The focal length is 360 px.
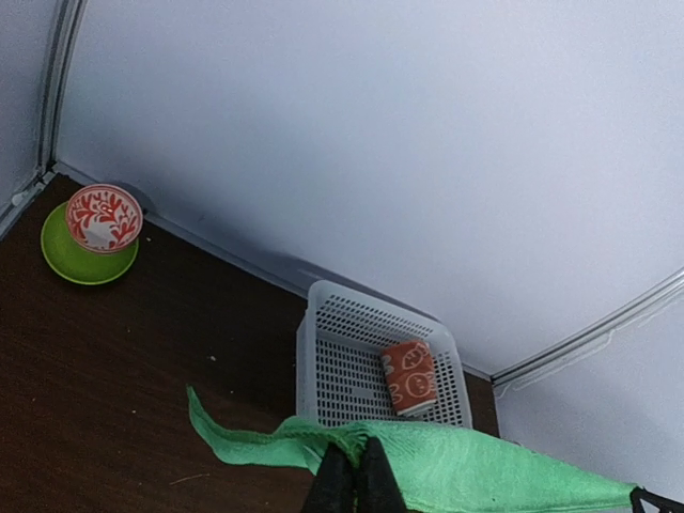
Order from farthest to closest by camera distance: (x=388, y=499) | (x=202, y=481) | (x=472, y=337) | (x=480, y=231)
(x=472, y=337) → (x=480, y=231) → (x=202, y=481) → (x=388, y=499)

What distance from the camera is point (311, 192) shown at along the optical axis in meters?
0.52

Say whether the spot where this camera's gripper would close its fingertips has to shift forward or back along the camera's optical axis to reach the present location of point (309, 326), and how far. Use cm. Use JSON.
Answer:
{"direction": "forward", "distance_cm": 40.0}

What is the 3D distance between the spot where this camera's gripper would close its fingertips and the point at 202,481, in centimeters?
40.1

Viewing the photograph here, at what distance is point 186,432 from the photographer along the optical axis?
0.40 m

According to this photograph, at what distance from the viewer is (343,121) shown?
0.44 meters

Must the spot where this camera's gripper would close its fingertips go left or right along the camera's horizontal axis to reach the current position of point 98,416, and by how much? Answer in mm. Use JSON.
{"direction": "left", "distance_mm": 303}

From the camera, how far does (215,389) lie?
45.8 cm

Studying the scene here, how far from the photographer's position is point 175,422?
39.5cm

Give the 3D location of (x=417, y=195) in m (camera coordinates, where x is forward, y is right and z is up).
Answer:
(0.522, 0.099, 0.107)

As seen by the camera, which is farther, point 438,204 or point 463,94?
point 438,204

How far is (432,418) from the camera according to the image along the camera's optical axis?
2.113 ft

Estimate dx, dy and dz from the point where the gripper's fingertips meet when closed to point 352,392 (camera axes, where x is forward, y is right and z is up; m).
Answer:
(0.505, 0.001, -0.164)

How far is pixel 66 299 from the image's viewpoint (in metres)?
0.38

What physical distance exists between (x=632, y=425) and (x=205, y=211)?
98.6 cm

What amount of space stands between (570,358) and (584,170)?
566mm

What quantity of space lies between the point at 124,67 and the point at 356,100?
0.32m

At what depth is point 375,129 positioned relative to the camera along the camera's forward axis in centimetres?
44.8

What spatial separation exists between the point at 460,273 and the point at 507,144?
0.26 meters

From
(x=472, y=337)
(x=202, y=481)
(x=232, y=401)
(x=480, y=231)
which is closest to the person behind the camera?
(x=202, y=481)

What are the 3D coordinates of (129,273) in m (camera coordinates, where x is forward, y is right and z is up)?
(0.460, -0.323, -0.008)

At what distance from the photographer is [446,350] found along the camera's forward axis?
0.69 meters

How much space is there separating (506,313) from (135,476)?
28.97 inches

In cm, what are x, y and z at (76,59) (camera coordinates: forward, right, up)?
(34.4, -38.4, 29.1)

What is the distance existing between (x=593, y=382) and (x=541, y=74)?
738 millimetres

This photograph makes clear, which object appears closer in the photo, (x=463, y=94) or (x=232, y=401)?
(x=463, y=94)
